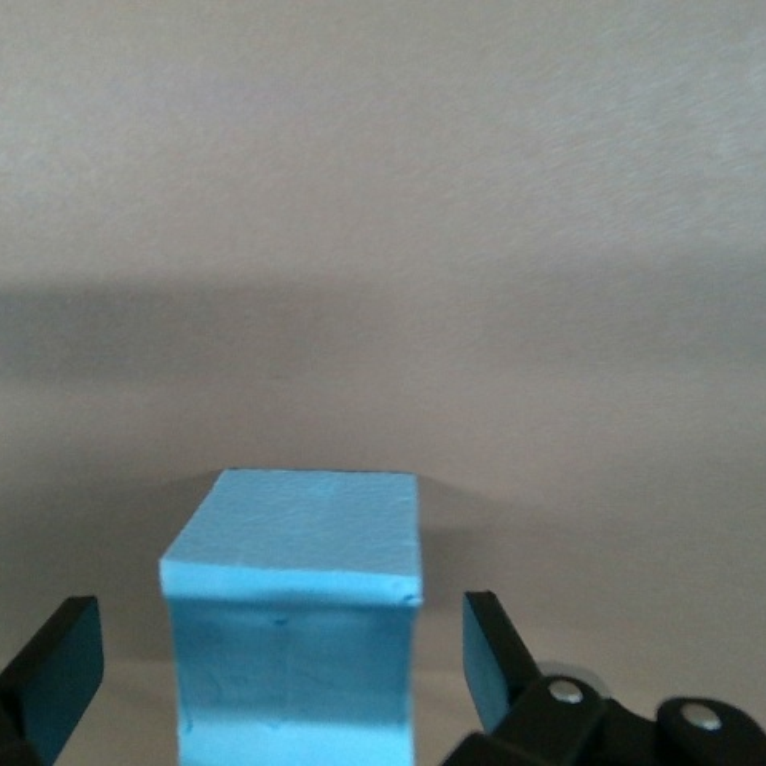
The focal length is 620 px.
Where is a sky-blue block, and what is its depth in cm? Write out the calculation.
Position in the image: (294, 583)
Edges: (171, 617), (414, 617)
Apparent span = 414 - 171 = 243 px
Real span ≈ 5.1 cm
Distance = focal length · real span / apparent span = 620 · 5.1 / 243 = 13.0 cm
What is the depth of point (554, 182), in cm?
16.3
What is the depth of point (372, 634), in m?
0.126
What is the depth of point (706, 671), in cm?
19.2
